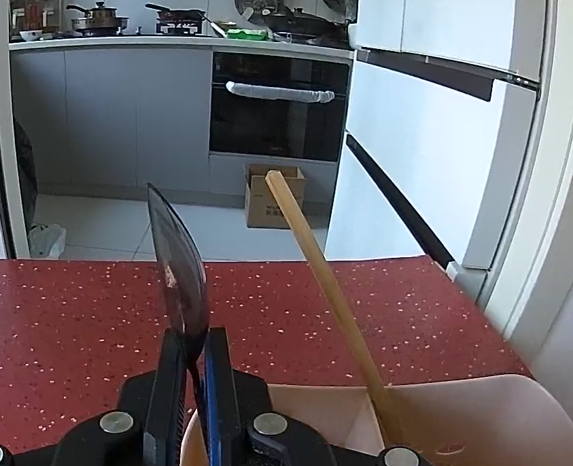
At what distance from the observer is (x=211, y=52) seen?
5.477 feet

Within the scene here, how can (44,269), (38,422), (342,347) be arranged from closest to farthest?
(38,422)
(342,347)
(44,269)

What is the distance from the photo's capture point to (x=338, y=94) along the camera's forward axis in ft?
5.888

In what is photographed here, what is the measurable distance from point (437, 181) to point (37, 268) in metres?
0.626

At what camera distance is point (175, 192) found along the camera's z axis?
194.5 centimetres

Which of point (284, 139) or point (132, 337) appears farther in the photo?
point (284, 139)

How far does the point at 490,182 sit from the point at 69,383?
0.553m

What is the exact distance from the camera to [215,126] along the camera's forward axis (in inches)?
71.69

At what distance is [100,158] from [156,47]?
0.598 metres

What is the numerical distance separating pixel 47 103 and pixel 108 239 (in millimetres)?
761

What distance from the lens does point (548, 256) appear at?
412 millimetres

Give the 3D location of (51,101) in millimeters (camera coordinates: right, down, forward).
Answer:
(-1080, -634, 1679)

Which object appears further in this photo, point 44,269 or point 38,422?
point 44,269

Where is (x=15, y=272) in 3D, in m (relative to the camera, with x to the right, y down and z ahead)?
(-0.298, 0.045, 0.396)

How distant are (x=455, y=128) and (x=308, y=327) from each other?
17.03 inches

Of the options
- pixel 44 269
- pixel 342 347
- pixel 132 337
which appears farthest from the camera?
pixel 44 269

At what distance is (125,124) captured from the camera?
177.2 cm

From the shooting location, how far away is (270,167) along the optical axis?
1853 millimetres

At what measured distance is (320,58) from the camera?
1.721 metres

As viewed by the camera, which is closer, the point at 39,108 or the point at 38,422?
the point at 38,422

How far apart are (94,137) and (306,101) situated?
995 millimetres

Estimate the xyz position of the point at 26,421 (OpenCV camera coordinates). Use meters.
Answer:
(-0.179, 0.138, 0.236)

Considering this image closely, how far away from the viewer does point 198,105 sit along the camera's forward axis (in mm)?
1771
